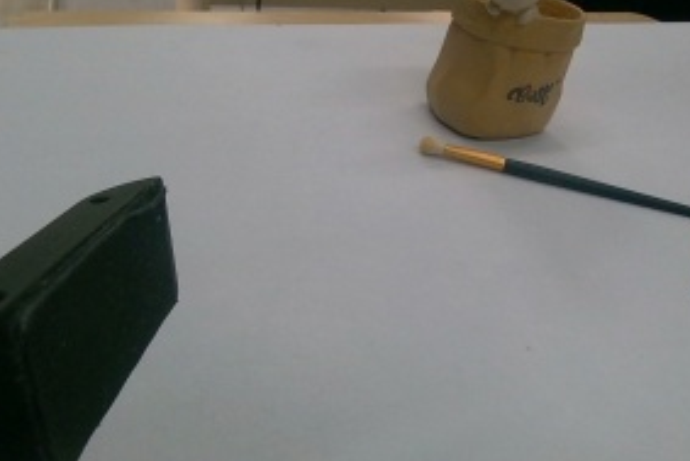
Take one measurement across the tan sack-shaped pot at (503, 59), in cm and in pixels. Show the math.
True size: about 7.4 cm
Edges: (446, 44), (561, 84)
Apparent size = sqrt((561 - 446)^2 + (84 - 44)^2) = 122 px
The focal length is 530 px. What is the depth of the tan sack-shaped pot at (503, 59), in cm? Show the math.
Depth = focal length * true size / apparent size = 530 * 7.4 / 122 = 32.1 cm
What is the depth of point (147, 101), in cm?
30.4
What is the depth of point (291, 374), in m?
0.17
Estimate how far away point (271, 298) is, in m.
0.20
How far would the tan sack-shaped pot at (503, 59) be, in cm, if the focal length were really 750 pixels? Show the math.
Depth = focal length * true size / apparent size = 750 * 7.4 / 122 = 45.5 cm
